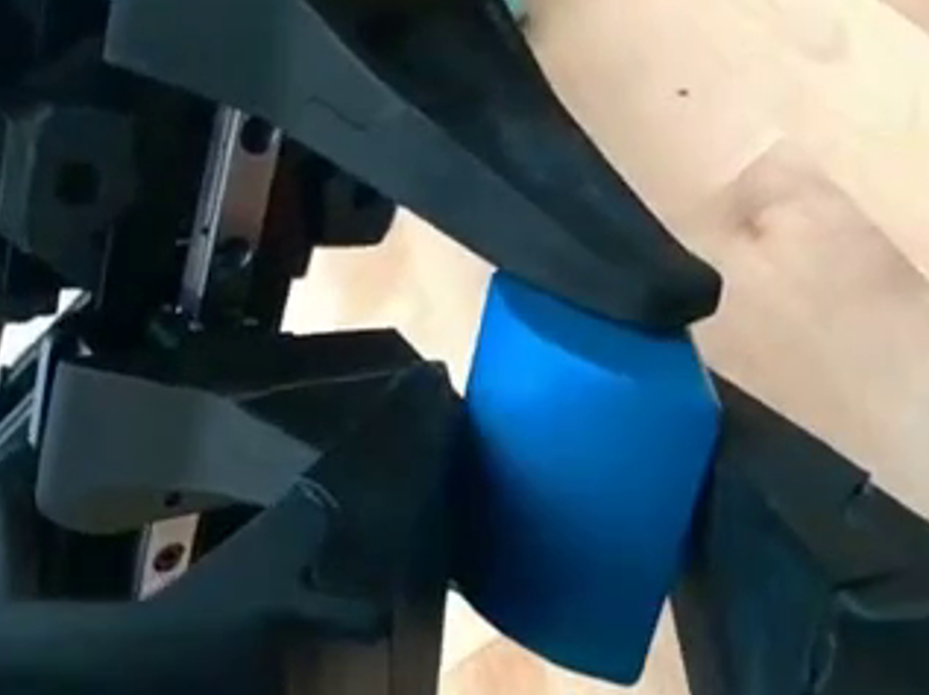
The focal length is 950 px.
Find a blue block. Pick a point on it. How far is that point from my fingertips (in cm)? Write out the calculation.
Where the fingertips would meet: pixel (552, 414), depth: about 11.0 cm
Blue block: pixel (581, 456), depth: about 8.3 cm
Ahead = object depth - fingertip depth = 8.3 - 11.0 = -2.7 cm
Right of the fingertips: about 0.0 cm
Down from the fingertips: about -0.1 cm
Distance = sqrt(ahead^2 + right^2 + down^2) = sqrt((-2.7)^2 + 0.0^2 + (-0.1)^2) = 2.7 cm
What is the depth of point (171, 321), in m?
0.152
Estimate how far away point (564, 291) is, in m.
0.093
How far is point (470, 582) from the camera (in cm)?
9.1
